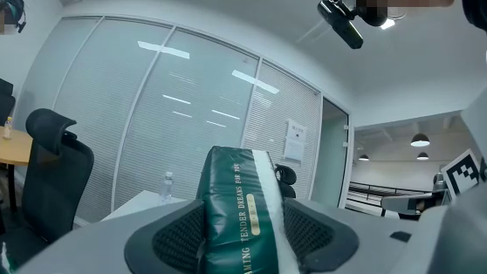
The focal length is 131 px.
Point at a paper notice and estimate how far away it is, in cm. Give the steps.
Location: (295, 144)
Opposite edges: (292, 160), (297, 123)
Span in the image = sqrt((297 - 292)**2 + (160 - 123)**2) = 37 px
Physical span ~ 46.1 cm
Distance from the camera = focal length * physical span / span in the image = 131 * 46.1 / 37 = 163.2 cm
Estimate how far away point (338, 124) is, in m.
2.159
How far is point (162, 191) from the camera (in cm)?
57.0
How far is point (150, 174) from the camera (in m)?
1.012
